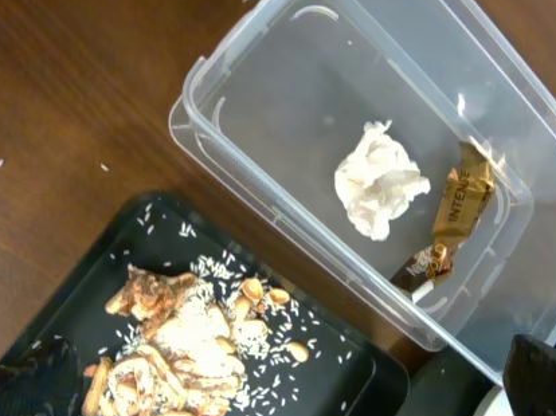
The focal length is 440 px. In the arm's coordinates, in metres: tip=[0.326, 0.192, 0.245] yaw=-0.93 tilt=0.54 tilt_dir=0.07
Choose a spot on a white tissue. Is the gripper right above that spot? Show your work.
White tissue: at (380, 183)
Going straight down, the gripper lands at: (193, 246)
Gap right in the image: about 0.143 m
Gap up in the image: about 0.049 m
Image right, in the arm's axes = (cos(yaw), sin(yaw)) = (cos(-0.93), sin(-0.93)) = (0.598, -0.802)
Image up, in the arm's axes = (-sin(yaw), cos(yaw)) = (0.802, 0.598)
Move = gap right * image right + gap up * image up = 0.143 * (0.598, -0.802) + 0.049 * (0.802, 0.598) = (0.125, -0.085) m
Target = tip + move = (0.326, 0.192) + (0.125, -0.085) = (0.451, 0.107) m
Length of the move = sqrt(0.125^2 + (-0.085)^2) = 0.151 m
Lined up (within 0.02 m)? 0.151 >= 0.02, so no
